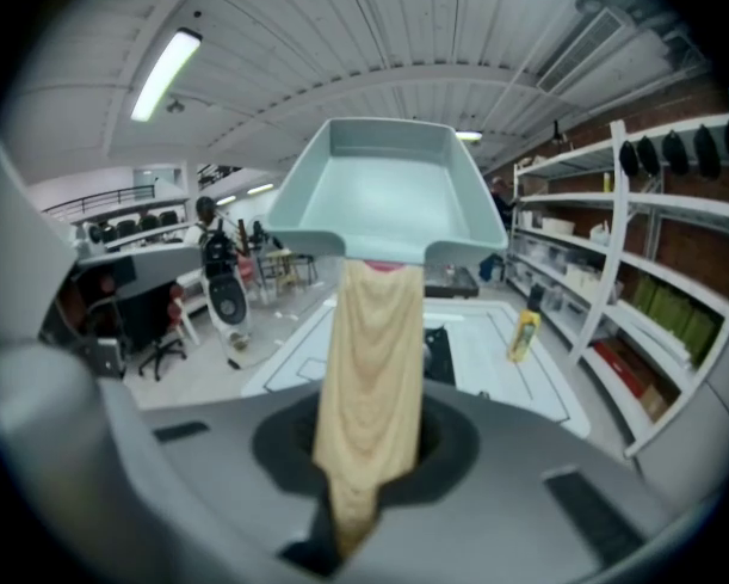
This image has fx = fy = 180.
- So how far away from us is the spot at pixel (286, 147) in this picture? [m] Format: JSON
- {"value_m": 3.110}
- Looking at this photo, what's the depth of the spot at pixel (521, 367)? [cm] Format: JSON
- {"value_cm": 37.2}
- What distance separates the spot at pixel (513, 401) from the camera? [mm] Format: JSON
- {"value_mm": 298}
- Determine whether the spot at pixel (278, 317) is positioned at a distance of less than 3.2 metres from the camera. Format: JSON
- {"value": true}
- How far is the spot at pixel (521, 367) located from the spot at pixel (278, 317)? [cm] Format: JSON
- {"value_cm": 257.9}
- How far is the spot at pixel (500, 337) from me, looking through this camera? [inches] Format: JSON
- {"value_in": 19.4}
